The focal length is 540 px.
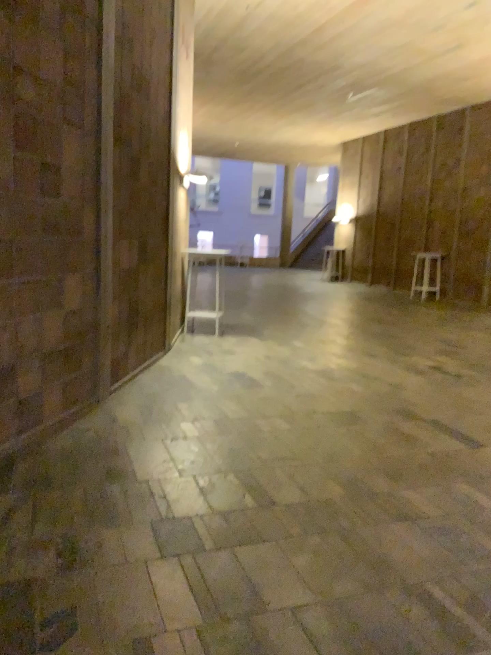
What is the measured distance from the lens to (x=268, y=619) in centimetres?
202

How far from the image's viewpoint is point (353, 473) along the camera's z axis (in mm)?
3381

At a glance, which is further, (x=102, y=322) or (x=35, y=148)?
(x=102, y=322)

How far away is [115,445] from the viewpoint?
3611 mm

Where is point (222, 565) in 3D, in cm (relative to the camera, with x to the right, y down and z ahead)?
(-10, 107, 237)

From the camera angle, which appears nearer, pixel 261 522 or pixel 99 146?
pixel 261 522

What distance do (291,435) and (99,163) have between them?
8.23 ft

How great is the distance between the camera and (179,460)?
11.4 feet

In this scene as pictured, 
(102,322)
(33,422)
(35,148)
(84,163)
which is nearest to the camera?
(35,148)

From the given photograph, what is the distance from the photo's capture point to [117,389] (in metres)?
4.71

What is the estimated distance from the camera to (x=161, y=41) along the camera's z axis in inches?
194

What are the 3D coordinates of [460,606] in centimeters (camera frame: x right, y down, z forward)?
(87, 115, 219)

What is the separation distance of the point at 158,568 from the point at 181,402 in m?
2.22

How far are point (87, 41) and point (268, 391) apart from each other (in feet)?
10.1

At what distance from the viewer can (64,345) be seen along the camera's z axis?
12.8 feet

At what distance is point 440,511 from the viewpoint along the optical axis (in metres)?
2.94

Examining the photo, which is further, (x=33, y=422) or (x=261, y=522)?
(x=33, y=422)

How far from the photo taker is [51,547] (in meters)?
2.42

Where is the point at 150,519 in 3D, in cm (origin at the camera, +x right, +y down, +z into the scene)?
(-47, 99, 271)

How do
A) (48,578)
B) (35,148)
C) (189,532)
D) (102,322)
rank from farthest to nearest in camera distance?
1. (102,322)
2. (35,148)
3. (189,532)
4. (48,578)

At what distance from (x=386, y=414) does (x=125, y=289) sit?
2.47 m

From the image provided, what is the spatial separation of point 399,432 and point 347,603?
215 cm

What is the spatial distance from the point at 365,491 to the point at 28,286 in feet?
7.91
